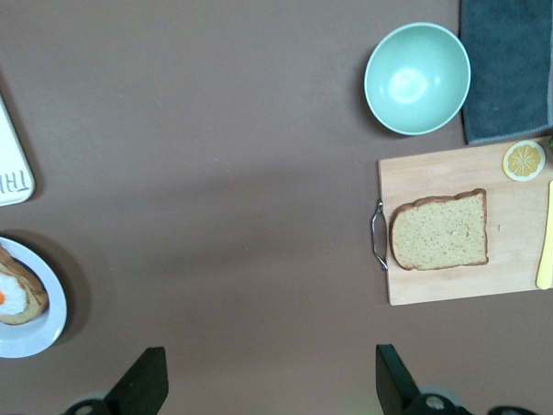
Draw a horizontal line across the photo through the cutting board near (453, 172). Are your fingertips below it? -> Yes.
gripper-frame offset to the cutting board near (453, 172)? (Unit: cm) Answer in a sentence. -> It's 24.6 cm right, 9.1 cm up and 36.5 cm forward in the gripper's frame.
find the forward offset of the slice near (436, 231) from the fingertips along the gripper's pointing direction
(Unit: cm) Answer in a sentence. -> The gripper's remaining advance to be level with the slice near (436, 231) is 36.9 cm.
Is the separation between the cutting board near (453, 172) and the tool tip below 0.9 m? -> yes
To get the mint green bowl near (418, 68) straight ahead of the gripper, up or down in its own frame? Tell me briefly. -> Move the gripper up.
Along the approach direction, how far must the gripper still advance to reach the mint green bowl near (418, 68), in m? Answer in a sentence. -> The gripper's remaining advance to be level with the mint green bowl near (418, 68) is 0.342 m.
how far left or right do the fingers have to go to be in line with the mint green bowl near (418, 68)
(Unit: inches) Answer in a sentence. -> I need to move sideways to line up with the mint green bowl near (418, 68), and the move is 7.1 in right.
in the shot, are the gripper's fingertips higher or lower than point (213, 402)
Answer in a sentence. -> In the shot, the gripper's fingertips appear higher than point (213, 402).
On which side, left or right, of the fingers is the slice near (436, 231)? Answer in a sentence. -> To line up with the slice near (436, 231), the gripper must shift right.
